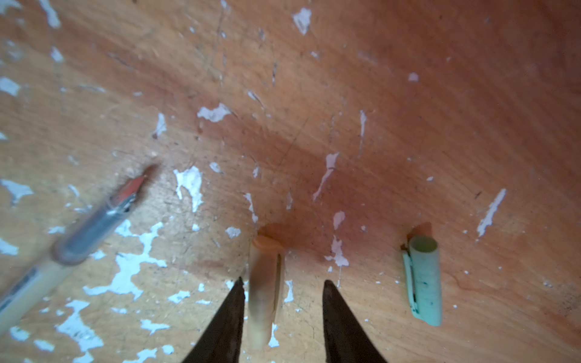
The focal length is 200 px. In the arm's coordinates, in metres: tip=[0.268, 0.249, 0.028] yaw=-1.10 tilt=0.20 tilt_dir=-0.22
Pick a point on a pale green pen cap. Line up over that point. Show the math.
Pale green pen cap: at (422, 252)
Where the gripper would land: (280, 282)
Gap right in the image ≈ 0.072 m
Gap up in the image ≈ 0.012 m
Image right, in the arm's axes = (cos(yaw), sin(yaw)) = (cos(-1.10), sin(-1.10)) = (0.454, -0.891)
Image up, in the arm's axes = (-sin(yaw), cos(yaw)) = (0.891, 0.454)
Move = gap right * image right + gap up * image up = 0.072 * (0.454, -0.891) + 0.012 * (0.891, 0.454) = (0.043, -0.059) m
Target = tip + move = (0.268, 0.249) + (0.043, -0.059) = (0.311, 0.190) m
Length of the move = sqrt(0.043^2 + (-0.059)^2) = 0.073 m
Lined up before the move (within 0.02 m)? 0.073 >= 0.02, so no
